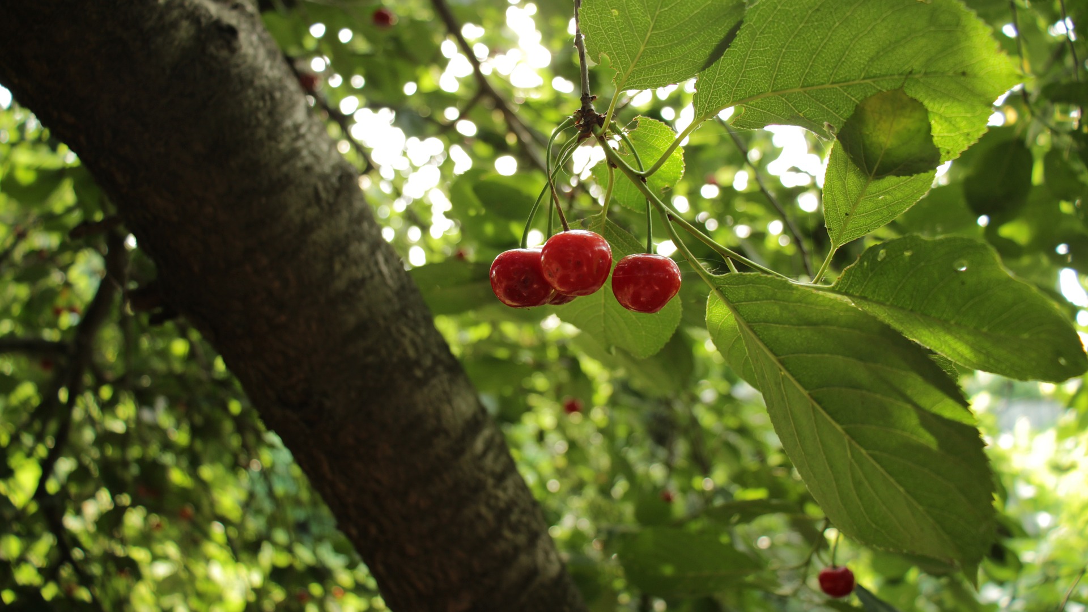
> For the log: distance between the green leaf at (866, 421) and the leaf midrib at (829, 417)?
9 millimetres
> How far away from the viewer does the green leaf at (866, 421) sit?
183 millimetres
> Tell me the distance from the viewpoint to the leaf midrib at (829, 417).
189 millimetres
